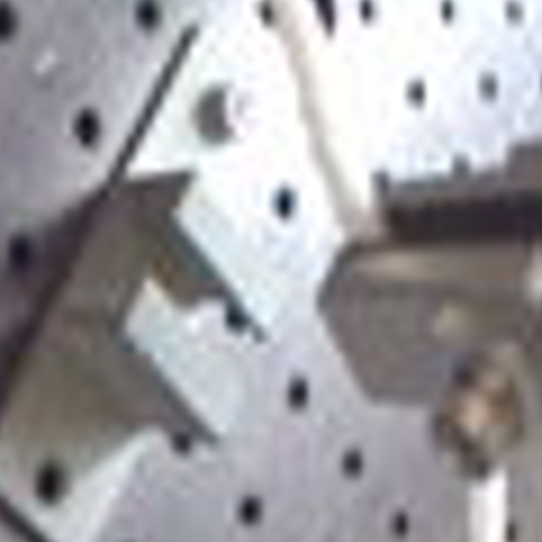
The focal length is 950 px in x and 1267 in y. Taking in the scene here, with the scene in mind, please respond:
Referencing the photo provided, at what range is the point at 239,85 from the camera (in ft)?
0.697

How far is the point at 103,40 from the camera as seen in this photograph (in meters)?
0.192

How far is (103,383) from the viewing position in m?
0.189

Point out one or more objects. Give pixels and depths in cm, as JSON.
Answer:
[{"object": "fixture", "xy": [140, 338], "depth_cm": 16.5}]

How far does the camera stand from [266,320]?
18.4 centimetres

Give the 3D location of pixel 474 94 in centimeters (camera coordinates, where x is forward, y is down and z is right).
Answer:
(27.7, -3.9, 6.0)

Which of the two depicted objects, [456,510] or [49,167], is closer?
[49,167]

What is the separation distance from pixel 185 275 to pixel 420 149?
0.315 ft

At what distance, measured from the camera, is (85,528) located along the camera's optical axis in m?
0.186

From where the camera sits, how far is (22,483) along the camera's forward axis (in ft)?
0.580

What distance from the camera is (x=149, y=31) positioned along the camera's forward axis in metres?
0.201

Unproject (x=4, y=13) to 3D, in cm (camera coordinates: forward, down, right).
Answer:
(18.5, -3.9, -5.3)

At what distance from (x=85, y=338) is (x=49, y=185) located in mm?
25

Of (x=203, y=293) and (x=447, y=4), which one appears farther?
(x=447, y=4)

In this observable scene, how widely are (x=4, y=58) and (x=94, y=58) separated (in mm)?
21

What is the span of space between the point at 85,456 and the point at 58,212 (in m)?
0.037

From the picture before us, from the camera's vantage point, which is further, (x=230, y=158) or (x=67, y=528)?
(x=230, y=158)

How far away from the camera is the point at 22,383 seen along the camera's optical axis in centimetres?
17.7
